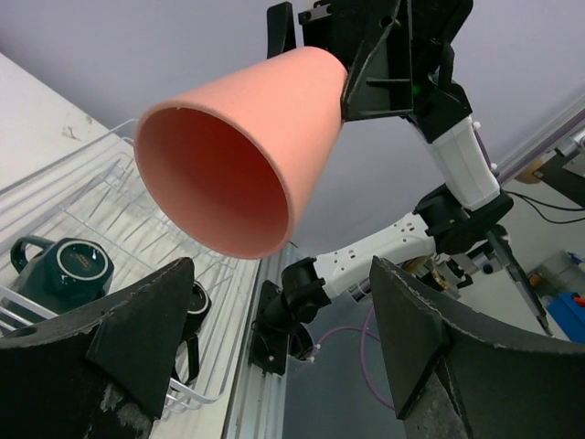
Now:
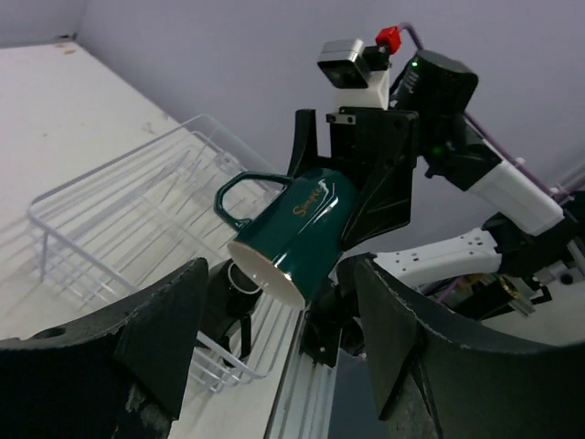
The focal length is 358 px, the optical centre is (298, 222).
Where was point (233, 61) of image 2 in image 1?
[164, 62]
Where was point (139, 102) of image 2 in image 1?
[57, 105]
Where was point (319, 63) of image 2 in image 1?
moved
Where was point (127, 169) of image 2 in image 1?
[47, 181]
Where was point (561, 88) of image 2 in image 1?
[479, 98]
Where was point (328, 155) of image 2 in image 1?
hidden
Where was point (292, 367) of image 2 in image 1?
[241, 380]
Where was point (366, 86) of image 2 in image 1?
hidden
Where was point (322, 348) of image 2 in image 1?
[271, 357]
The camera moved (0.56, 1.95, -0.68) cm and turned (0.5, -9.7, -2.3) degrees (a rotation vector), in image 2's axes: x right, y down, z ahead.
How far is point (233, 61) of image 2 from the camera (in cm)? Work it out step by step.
Same point in image 1: (164, 62)
Lens distortion: small
Without the rotation = (164, 62) rotated by (-0.5, 9.7, 2.3) degrees = (236, 69)
Shift in y = 69 - 61 = 8 px, too small to triangulate
Estimated depth ~ 77.9 cm
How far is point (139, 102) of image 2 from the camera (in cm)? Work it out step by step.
Same point in image 1: (57, 105)
Lens distortion: small
Without the rotation = (57, 105) rotated by (-0.5, 9.7, 2.3) degrees = (141, 111)
Shift in y = 111 - 102 = 9 px, too small to triangulate
Estimated depth ~ 77.3 cm
